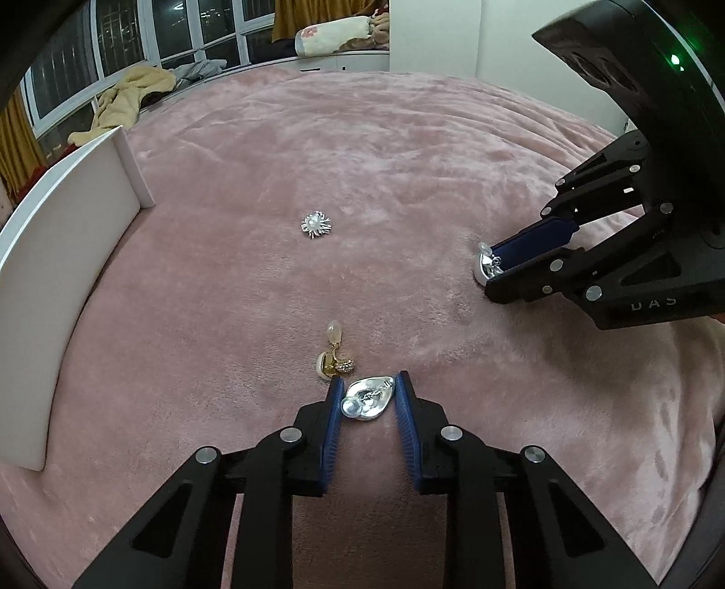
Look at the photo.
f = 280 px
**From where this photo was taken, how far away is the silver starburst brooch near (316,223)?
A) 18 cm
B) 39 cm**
A

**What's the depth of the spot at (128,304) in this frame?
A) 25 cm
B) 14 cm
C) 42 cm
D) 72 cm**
B

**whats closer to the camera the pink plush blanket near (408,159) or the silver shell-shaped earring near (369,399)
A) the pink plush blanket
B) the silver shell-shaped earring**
B

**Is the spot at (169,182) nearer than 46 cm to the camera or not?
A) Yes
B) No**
A

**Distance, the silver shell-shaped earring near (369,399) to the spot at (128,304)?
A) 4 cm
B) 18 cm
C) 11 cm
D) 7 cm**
B

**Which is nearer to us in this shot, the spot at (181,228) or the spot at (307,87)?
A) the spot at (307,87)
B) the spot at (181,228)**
B

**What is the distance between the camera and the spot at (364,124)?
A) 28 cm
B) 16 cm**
A

